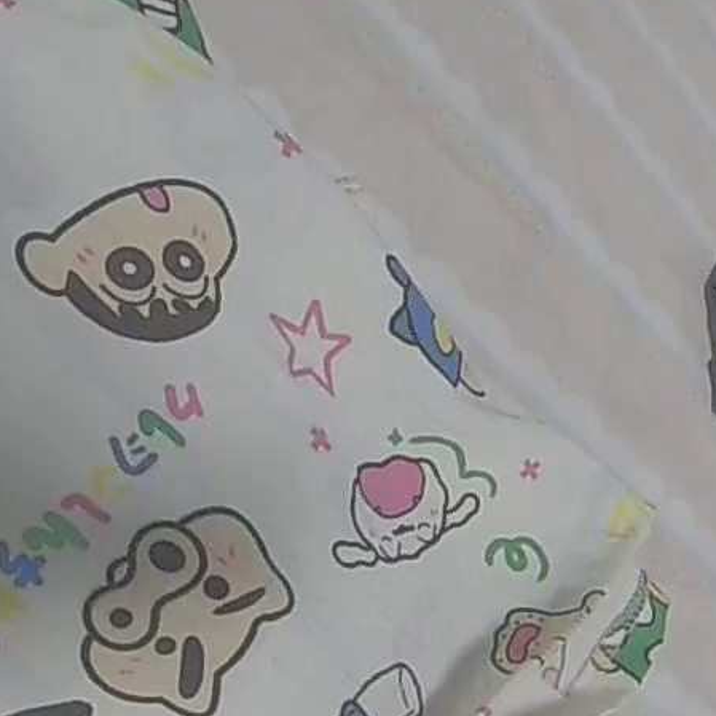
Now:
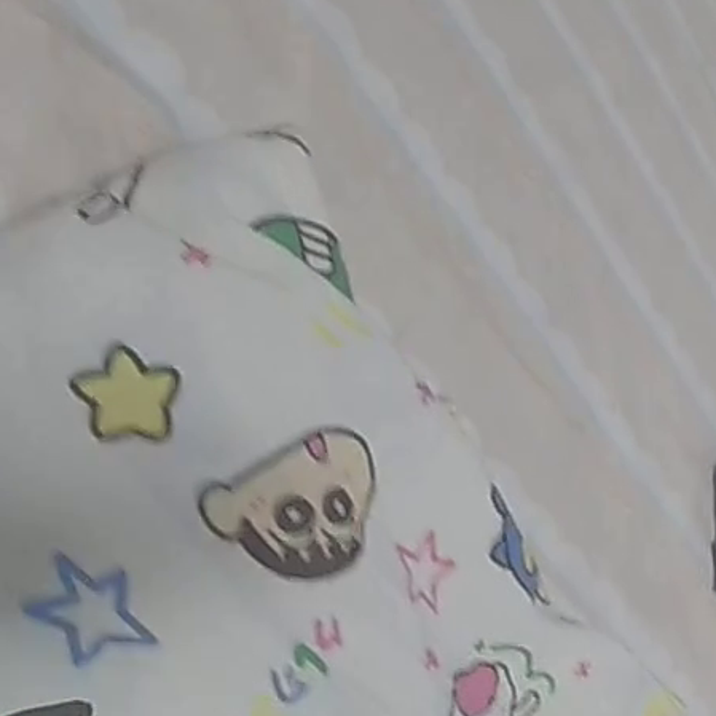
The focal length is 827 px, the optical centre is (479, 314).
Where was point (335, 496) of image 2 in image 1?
[179, 250]
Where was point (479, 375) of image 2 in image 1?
[401, 169]
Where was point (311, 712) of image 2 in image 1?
[164, 485]
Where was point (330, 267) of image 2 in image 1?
[176, 23]
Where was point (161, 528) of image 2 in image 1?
out of view
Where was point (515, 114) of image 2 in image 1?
out of view
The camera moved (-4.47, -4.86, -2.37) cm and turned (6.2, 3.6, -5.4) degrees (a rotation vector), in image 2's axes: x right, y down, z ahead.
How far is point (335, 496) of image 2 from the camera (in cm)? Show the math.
In image 1: (179, 250)
Lens distortion: too large to triangulate
Estimated depth ≈ 20.7 cm
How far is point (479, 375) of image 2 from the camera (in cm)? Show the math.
In image 1: (401, 169)
Lens distortion: small
Corrected for the turn = (401, 169) rotated by (-6.2, -3.6, 5.4) degrees = (359, 250)
Shift in y = 250 - 375 = -125 px
Pixels from centre = 250 - 314 = -64 px
Depth = (focal length * move down - pixels from centre * move ahead) / shift = (827 * (-4.86) - (-64) * (-2.37)) / (-125) = (-4019.22 - 151.68) / (-125) = -4170.9 / (-125) = 33.4 cm
